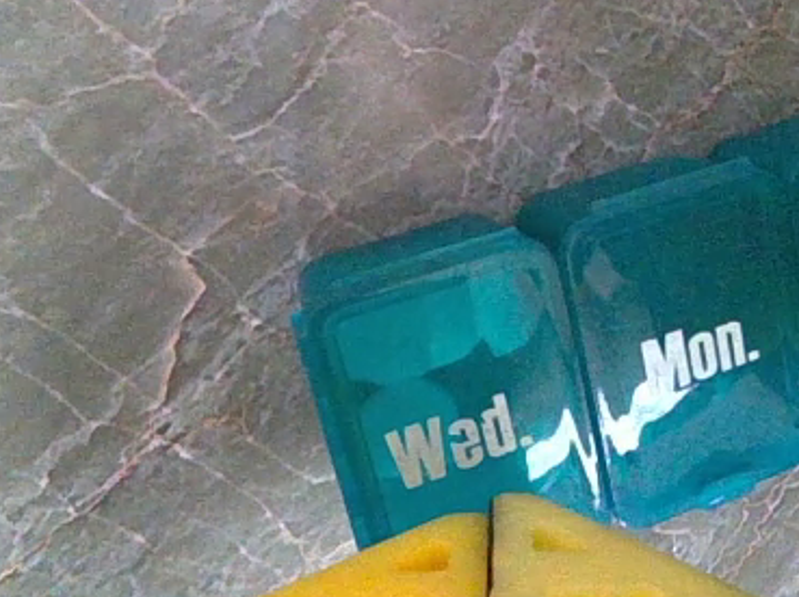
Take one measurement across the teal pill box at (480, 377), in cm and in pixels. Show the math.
Actual size ≈ 2.8 cm
Edges: (321, 414), (574, 356)
Size in pixels = √((574 − 321)² + (414 − 356)²) = 260 px
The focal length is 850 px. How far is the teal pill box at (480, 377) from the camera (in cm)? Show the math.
Distance = focal length × actual size / size in pixels = 850 × 2.8 / 260 = 9.2 cm
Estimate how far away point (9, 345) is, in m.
0.098
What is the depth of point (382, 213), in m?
0.108
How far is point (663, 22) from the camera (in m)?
0.115
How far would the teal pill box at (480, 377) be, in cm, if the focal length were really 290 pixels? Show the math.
Distance = focal length × actual size / size in pixels = 290 × 2.8 / 260 = 3.1 cm
